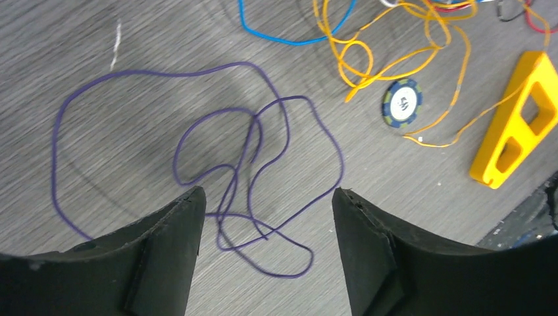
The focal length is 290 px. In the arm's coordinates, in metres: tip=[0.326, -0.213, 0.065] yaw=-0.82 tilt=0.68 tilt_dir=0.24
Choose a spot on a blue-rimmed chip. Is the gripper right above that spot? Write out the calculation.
Blue-rimmed chip: pixel (403, 95)
Going straight down, the gripper lands at: (245, 164)
Offset right in the image ≈ 0.131 m
Offset up in the image ≈ 0.044 m
Image right, in the arm's axes = (cos(yaw), sin(yaw)) = (cos(-0.82), sin(-0.82)) = (0.682, -0.731)
Image up, in the arm's axes = (-sin(yaw), cos(yaw)) = (0.731, 0.682)
Move = offset right × image right + offset up × image up = 0.131 × (0.682, -0.731) + 0.044 × (0.731, 0.682) = (0.122, -0.066) m
Goal = tip + move = (0.326, -0.213) + (0.122, -0.066) = (0.448, -0.279) m
Distance to move = √(0.122² + (-0.066)²) = 0.139 m
Lined up (within 0.02 m)? 0.139 ≥ 0.02, so no
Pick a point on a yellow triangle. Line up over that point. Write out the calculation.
Yellow triangle: pixel (514, 136)
Going straight down, the gripper lands at: (245, 164)
Offset right in the image ≈ 0.274 m
Offset up in the image ≈ 0.002 m
Image right, in the arm's axes = (cos(yaw), sin(yaw)) = (cos(-0.82), sin(-0.82)) = (0.682, -0.731)
Image up, in the arm's axes = (-sin(yaw), cos(yaw)) = (0.731, 0.682)
Move = offset right × image right + offset up × image up = 0.274 × (0.682, -0.731) + 0.002 × (0.731, 0.682) = (0.188, -0.199) m
Goal = tip + move = (0.326, -0.213) + (0.188, -0.199) = (0.514, -0.412) m
Distance to move = √(0.188² + (-0.199)²) = 0.274 m
Lined up before moving (within 0.02 m)? 0.274 ≥ 0.02, so no
